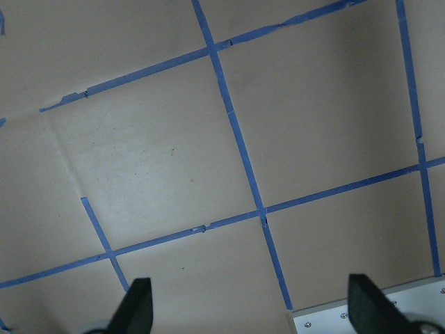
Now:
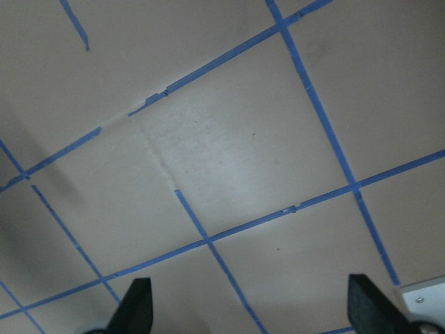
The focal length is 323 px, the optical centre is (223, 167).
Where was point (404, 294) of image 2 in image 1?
[294, 319]
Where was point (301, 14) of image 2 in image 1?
[231, 43]
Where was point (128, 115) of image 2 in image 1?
[39, 110]
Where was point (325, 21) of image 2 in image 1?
[251, 54]
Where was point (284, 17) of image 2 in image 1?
[214, 42]
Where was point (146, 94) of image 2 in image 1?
[63, 92]
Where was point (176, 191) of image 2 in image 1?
[82, 199]
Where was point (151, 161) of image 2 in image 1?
[58, 162]
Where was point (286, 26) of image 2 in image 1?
[216, 51]
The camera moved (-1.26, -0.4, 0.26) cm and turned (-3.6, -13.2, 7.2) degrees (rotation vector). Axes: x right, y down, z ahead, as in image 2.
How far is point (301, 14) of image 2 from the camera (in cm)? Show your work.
In image 1: (231, 43)
Lens distortion: small
Without the rotation = (231, 43) rotated by (3.6, 13.2, -7.2) degrees = (290, 10)
Shift in x = 290 - 301 = -11 px
Pixels from centre = 290 - 223 = 67 px
Depth = (focal length * move right - pixels from centre * move ahead) / shift = (323 * (-1.26) - 67 * 0.26) / (-11) = (-406.98 - 17.42) / (-11) = -424.4 / (-11) = 38.6 cm
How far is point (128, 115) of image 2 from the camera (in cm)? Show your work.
In image 1: (39, 110)
Lens distortion: small
Without the rotation = (39, 110) rotated by (3.6, 13.2, -7.2) degrees = (120, 113)
Shift in x = 120 - 128 = -8 px, too small to triangulate
Depth by eye ≈ 48.5 cm
